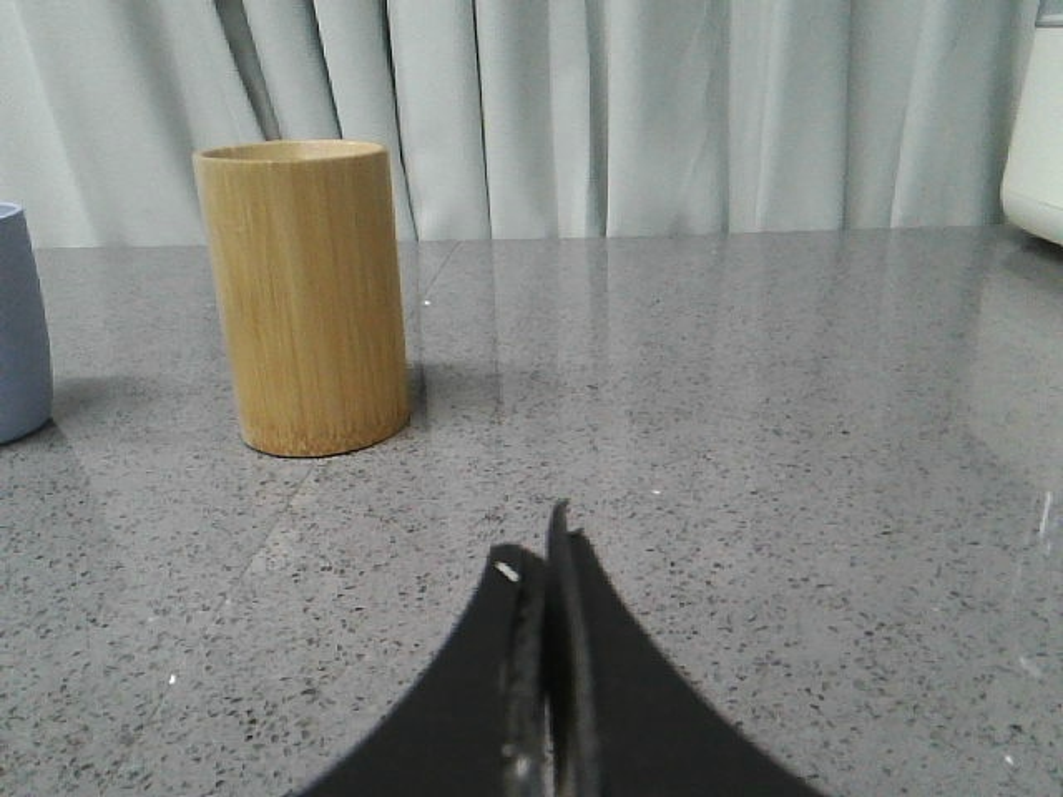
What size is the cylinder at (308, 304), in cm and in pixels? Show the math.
Physical span ≈ 15.0 cm
Endpoints: (288, 141), (327, 454)
Apparent span = √((327 − 288)² + (454 − 141)²) = 315 px
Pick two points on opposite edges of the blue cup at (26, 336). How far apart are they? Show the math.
Physical span ≈ 9.8 cm
Endpoints: (26, 228), (26, 434)
Apparent span = 434 − 228 = 206 px
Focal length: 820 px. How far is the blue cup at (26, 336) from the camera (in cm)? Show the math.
Depth = focal length × physical span / apparent span = 820 × 9.8 / 206 = 39.0 cm
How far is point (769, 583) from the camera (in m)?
0.271
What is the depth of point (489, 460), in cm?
35.9
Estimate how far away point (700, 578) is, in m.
0.275
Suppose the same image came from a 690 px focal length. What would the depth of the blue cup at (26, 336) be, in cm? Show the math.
Depth = focal length × physical span / apparent span = 690 × 9.8 / 206 = 32.8 cm
